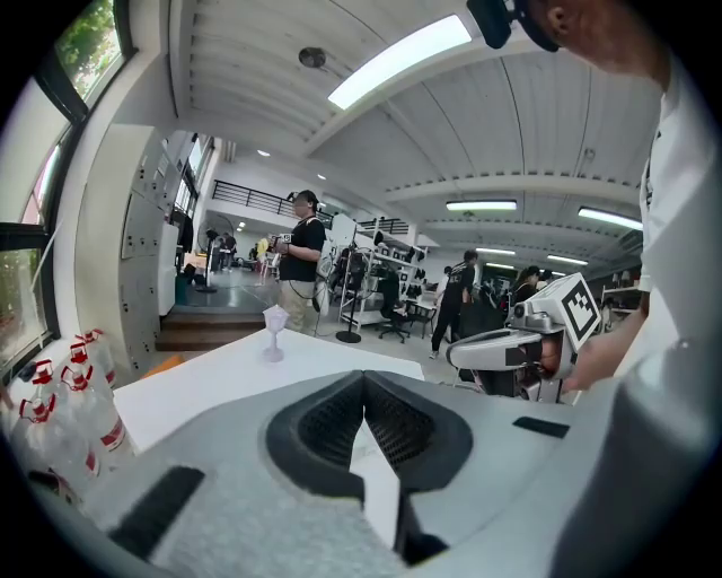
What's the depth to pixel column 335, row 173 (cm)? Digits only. 277.2
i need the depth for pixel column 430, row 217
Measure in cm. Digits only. 424.3
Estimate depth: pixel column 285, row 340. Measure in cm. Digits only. 68.1
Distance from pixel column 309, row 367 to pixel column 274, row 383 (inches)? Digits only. 5.5
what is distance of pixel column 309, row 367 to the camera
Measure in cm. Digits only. 53.4
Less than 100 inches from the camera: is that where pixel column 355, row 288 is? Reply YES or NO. NO.
